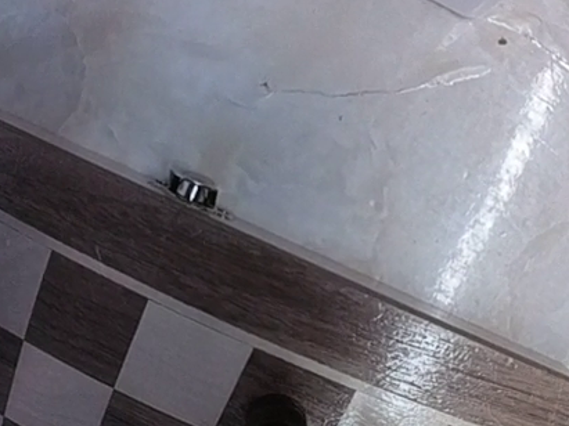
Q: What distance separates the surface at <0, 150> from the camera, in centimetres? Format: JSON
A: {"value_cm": 12.1}
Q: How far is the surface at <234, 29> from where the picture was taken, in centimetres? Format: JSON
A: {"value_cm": 14.3}
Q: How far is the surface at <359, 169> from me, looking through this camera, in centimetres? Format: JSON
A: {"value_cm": 14.6}
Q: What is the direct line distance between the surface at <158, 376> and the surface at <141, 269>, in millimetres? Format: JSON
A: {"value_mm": 30}
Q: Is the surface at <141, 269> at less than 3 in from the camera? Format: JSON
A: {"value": false}
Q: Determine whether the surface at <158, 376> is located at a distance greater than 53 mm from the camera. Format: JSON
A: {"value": true}
